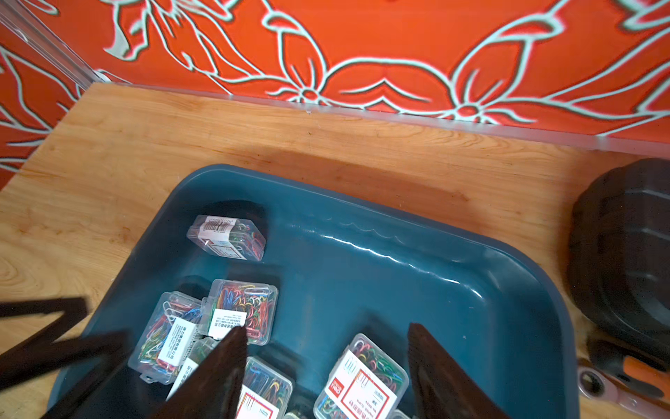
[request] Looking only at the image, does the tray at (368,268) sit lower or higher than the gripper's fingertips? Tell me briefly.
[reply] The tray at (368,268) is higher in the image.
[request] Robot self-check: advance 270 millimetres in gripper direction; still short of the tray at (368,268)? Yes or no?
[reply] no
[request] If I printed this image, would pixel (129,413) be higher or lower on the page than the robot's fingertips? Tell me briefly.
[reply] In the image, pixel (129,413) appears lower than the robot's fingertips.
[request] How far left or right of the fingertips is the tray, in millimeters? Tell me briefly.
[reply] 42 millimetres to the right or so.
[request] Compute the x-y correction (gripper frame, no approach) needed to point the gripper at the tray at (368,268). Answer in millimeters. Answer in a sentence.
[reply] It's 42 millimetres to the right and 82 millimetres down in the gripper's frame.
